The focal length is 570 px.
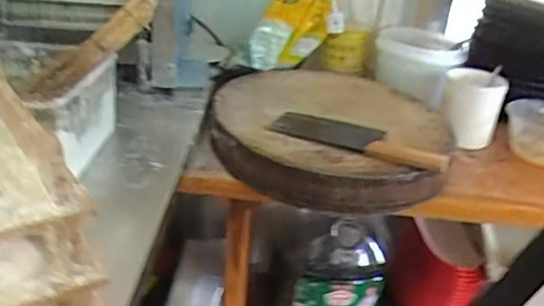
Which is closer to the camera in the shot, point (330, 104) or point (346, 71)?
point (330, 104)

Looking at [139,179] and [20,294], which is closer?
[20,294]

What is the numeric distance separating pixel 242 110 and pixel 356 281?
47.1 centimetres

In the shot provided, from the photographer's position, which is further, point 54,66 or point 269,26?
point 269,26

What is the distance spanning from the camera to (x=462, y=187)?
1020mm

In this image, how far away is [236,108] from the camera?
1.054 m

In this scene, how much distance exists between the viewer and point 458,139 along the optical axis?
1.070 metres

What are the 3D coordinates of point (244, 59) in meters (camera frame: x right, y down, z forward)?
(-0.061, -0.207, 1.266)

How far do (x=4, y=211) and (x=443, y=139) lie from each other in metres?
0.845

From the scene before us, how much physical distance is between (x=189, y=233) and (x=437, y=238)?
1.736 feet

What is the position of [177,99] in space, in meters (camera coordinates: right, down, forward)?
(-0.169, -0.095, 1.020)

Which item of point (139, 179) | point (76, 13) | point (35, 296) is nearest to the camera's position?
point (35, 296)

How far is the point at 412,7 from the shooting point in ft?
4.517

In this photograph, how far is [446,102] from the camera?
3.853 feet

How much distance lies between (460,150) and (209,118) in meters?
0.488

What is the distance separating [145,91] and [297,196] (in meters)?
0.380

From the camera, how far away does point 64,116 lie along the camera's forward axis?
0.668m

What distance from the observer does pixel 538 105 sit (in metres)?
1.178

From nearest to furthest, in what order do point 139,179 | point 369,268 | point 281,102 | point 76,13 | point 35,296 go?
point 35,296 < point 139,179 < point 76,13 < point 281,102 < point 369,268

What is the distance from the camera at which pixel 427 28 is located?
142.5 centimetres

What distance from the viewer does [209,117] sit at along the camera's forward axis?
101.0 cm

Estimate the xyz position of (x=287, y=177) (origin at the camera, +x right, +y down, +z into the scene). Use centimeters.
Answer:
(2.4, 3.7, 87.1)

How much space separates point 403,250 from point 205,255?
0.433 metres
